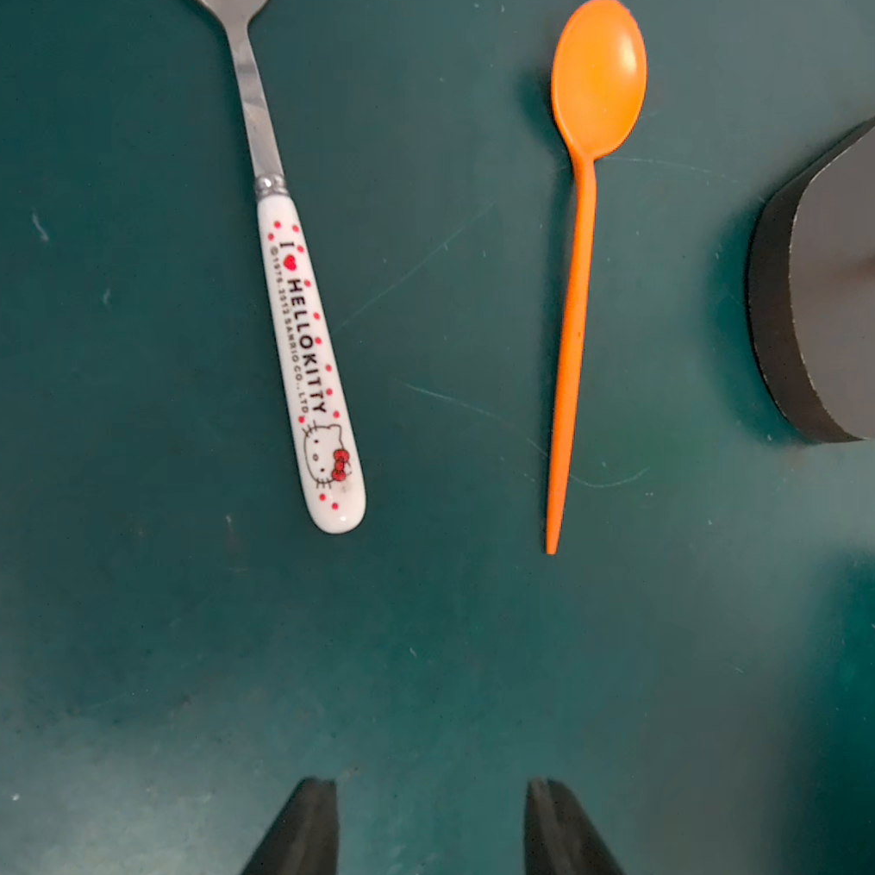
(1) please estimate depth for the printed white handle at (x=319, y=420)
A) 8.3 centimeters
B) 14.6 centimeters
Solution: B
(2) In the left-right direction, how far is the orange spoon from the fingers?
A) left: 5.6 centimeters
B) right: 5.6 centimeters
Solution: B
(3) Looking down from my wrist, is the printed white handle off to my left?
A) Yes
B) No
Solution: A
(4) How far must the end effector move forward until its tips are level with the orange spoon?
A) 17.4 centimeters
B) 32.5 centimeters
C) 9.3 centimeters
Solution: A
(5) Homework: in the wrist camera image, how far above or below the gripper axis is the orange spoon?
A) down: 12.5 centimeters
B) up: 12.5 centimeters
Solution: B
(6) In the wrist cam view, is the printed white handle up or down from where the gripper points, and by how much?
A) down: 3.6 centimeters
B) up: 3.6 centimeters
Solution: B
